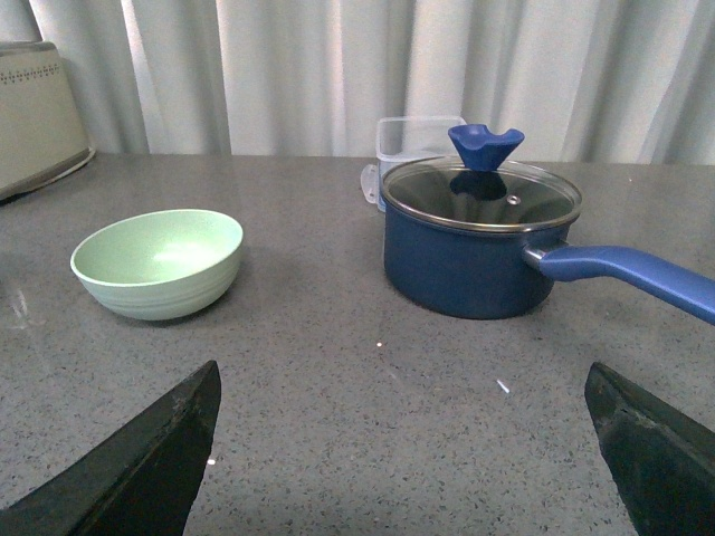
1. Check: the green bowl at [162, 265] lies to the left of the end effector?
Yep
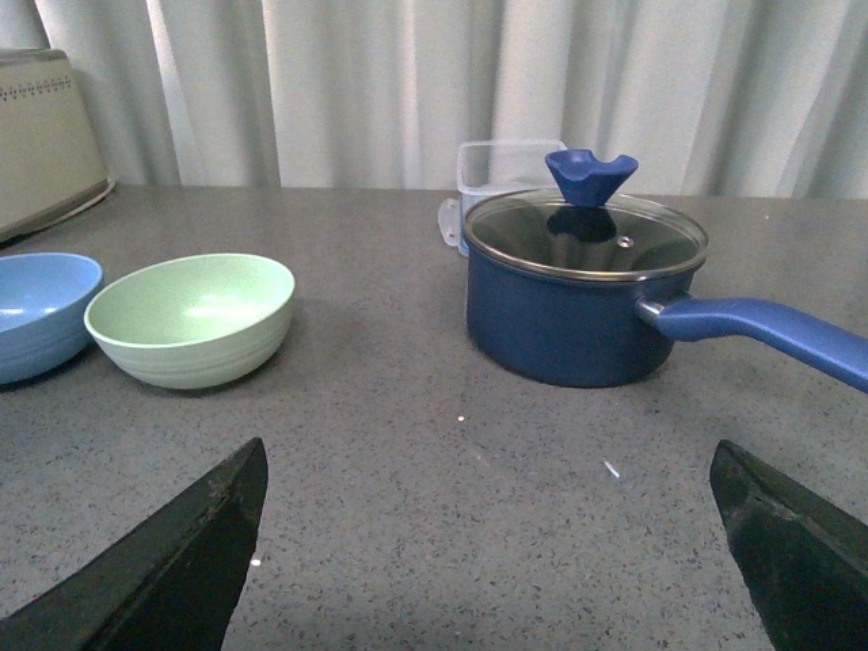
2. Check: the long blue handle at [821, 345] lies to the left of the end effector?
Nope
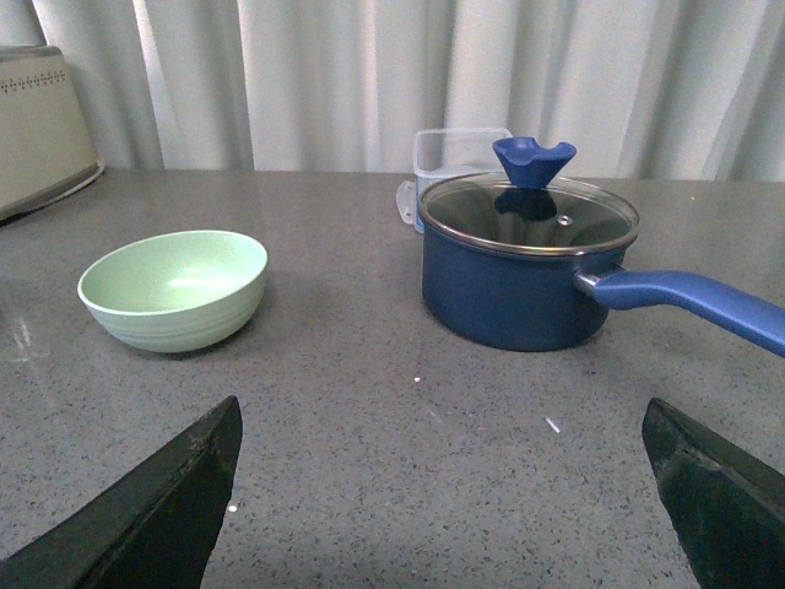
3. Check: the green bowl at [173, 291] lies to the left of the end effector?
Yep
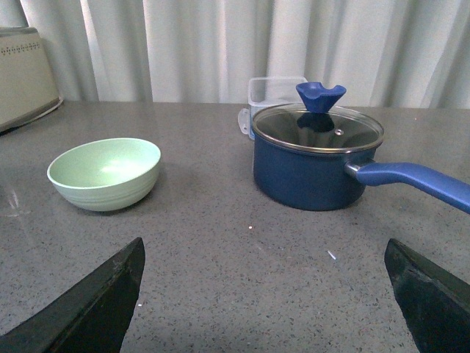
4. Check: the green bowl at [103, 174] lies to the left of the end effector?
Yep
